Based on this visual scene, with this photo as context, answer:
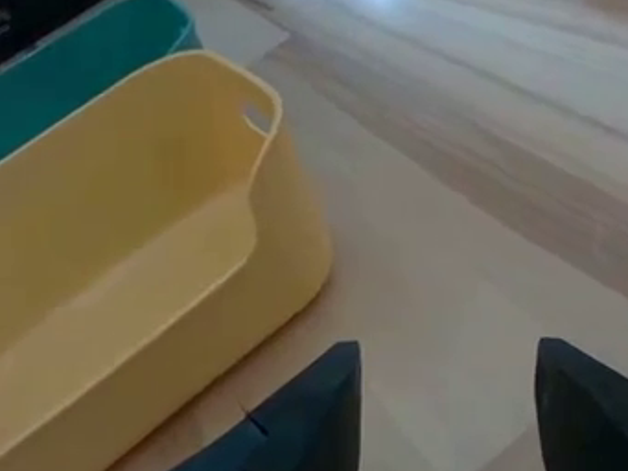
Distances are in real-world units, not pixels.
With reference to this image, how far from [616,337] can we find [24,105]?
0.929ft

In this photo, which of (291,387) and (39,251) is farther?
(39,251)

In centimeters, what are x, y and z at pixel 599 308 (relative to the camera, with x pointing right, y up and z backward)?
(7.5, -1.9, -14.8)

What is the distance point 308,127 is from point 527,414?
17.2 cm

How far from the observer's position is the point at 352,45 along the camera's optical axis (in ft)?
1.024

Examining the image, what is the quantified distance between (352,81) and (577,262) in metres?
0.158

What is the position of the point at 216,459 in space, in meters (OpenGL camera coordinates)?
(-0.010, -0.024, -0.065)

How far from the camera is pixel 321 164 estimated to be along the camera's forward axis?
249 millimetres

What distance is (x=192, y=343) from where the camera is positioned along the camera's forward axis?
163 mm

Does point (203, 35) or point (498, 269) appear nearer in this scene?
point (498, 269)

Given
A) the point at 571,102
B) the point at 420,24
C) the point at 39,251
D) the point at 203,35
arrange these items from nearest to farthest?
the point at 571,102
the point at 39,251
the point at 420,24
the point at 203,35

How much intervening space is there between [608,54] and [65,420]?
0.217 m

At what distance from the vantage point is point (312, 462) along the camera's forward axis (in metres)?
0.066

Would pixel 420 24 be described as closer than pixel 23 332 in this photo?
No

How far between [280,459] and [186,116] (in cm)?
18.6

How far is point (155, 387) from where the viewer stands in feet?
0.543

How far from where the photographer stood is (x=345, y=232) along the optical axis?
21.4 cm

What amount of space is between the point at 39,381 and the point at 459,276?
0.500 ft

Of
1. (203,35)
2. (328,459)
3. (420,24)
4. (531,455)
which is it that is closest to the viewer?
(328,459)

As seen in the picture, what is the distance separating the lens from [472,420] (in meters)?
0.144

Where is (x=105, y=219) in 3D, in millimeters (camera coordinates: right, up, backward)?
(-78, 6, -238)

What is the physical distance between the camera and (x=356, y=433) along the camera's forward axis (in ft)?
0.303

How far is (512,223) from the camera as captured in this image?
0.182m
